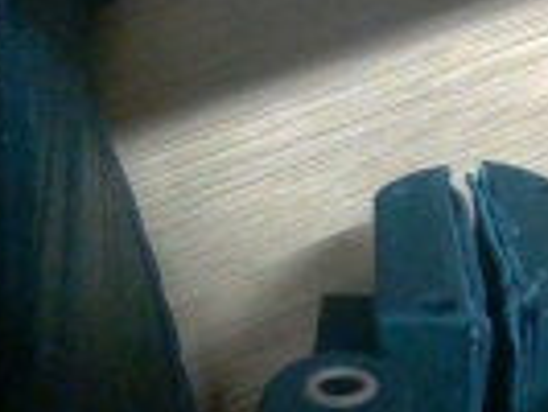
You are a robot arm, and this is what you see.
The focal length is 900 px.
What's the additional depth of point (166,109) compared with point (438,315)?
Approximately 0.069 m
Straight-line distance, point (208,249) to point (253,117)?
Approximately 0.023 m
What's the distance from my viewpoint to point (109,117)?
Approximately 0.138 m
